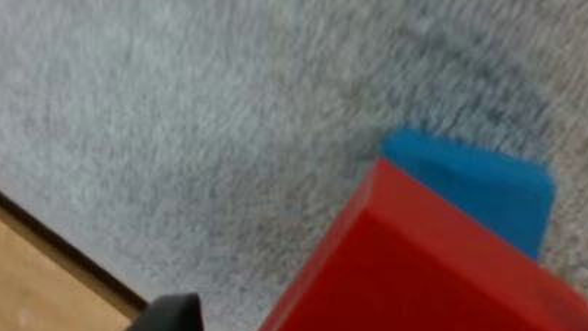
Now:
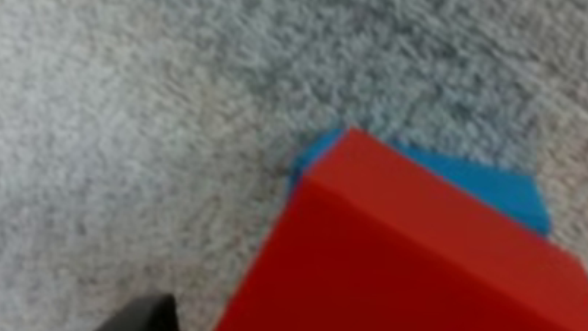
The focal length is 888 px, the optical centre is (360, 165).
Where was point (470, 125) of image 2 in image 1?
[501, 125]
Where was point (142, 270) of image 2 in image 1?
[256, 227]
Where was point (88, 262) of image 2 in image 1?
[217, 220]
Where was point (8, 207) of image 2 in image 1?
[160, 176]
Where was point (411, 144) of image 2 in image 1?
[457, 138]
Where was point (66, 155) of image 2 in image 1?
[205, 140]
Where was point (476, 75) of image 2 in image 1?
[506, 89]
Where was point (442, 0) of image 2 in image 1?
[482, 36]
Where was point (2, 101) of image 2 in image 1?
[161, 99]
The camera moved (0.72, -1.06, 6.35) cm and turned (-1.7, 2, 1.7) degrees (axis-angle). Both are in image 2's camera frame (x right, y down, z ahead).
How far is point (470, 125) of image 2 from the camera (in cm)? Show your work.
Same point in image 1: (501, 125)
Lens distortion: small
Without the rotation = (501, 125) rotated by (1.7, -2, -1.7) degrees = (468, 95)
Parallax in y = 95 − 125 = -30 px
Pixels from centre = 95 − 165 = -70 px
Depth = (focal length × move down − pixels from centre × move ahead) ÷ parallax = (888 × (-1.06) − (-70) × 6.35) ÷ (-30) = (-941.28 − (-444.5)) ÷ (-30) = -496.78 ÷ (-30) = 16.6 cm
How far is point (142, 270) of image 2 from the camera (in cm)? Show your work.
Same point in image 1: (256, 227)
Lens distortion: small
Without the rotation = (256, 227) rotated by (1.7, -2, -1.7) degrees = (226, 204)
Parallax in x = 226 − 142 = 84 px
Pixels from centre = 226 − 360 = -134 px
Depth = (focal length × move right − pixels from centre × move ahead) ÷ parallax = (888 × 0.72 − (-134) × 6.35) ÷ 84 = (639.36 − (-850.9)) ÷ 84 = 1490.26 ÷ 84 = 17.7 cm
